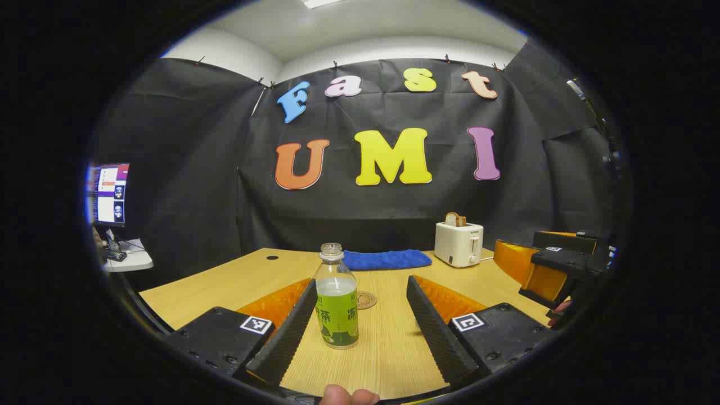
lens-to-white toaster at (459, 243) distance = 48 cm
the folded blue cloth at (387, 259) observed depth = 58 cm
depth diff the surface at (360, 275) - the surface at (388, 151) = -23 cm
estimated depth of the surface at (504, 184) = 65 cm
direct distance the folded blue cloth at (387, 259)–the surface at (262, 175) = 74 cm
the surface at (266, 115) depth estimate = 89 cm
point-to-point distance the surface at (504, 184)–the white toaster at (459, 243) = 49 cm
